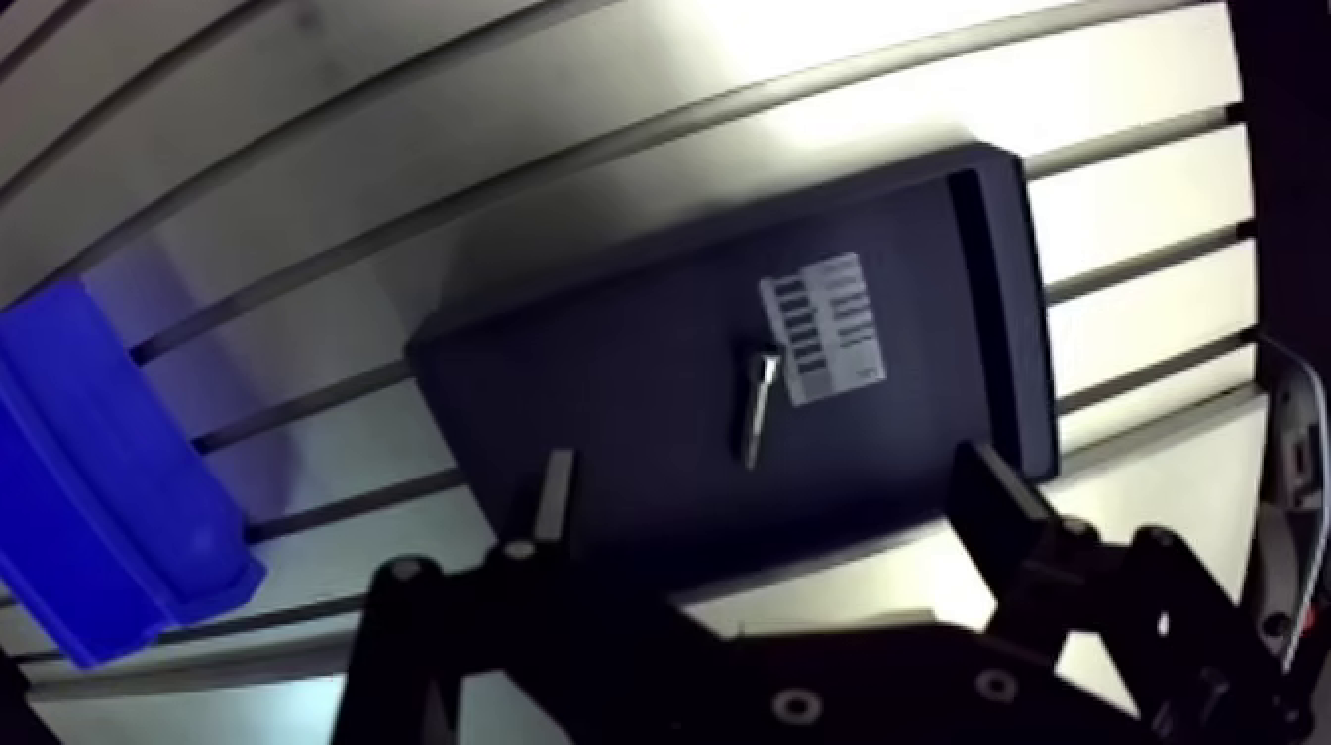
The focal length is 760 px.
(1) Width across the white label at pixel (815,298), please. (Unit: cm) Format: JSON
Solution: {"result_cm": 3.4}
